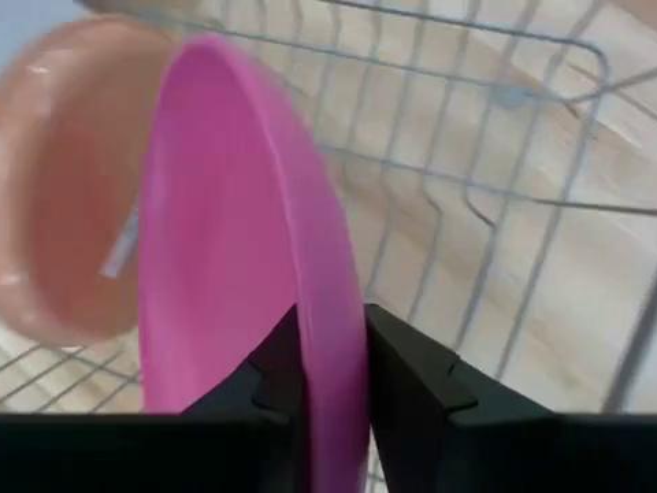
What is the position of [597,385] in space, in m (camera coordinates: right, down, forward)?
(0.178, 0.093, 0.305)

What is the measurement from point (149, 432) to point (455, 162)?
0.301 m

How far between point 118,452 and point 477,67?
320mm

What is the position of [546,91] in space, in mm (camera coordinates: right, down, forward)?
(140, -100, 294)

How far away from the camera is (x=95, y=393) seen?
0.380m

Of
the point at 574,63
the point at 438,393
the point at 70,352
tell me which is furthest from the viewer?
the point at 70,352

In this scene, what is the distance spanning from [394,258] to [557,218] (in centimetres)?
10.8

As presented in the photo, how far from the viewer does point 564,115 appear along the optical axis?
29.4cm

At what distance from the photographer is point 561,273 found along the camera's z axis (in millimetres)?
302

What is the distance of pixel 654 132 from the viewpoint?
28.5cm

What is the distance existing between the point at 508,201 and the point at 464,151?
4.5 centimetres

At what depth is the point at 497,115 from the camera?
0.301 metres

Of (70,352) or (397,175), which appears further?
(70,352)

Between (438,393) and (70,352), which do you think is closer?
(438,393)

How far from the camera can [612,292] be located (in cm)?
29.8

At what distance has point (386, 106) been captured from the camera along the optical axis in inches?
12.35

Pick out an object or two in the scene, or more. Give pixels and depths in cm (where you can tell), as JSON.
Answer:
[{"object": "rack", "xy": [511, 178], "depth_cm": 30.3}, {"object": "orange-tan plate", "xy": [39, 204]}]

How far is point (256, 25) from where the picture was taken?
325mm
